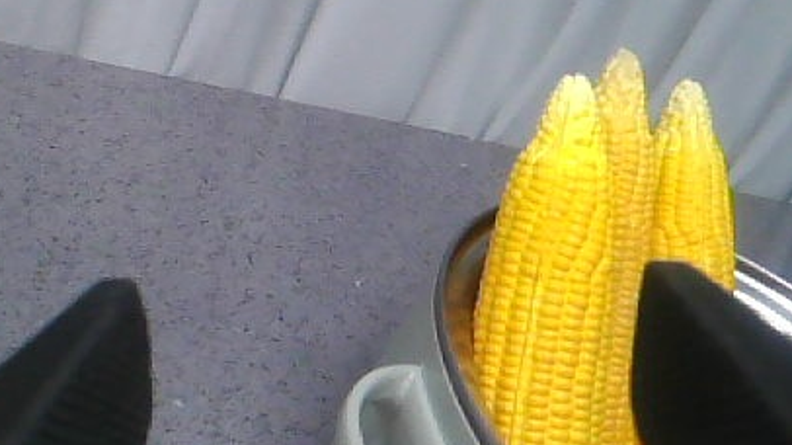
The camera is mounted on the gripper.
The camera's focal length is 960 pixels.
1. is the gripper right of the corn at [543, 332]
no
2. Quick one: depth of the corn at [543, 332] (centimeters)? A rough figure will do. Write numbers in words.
thirty-three centimetres
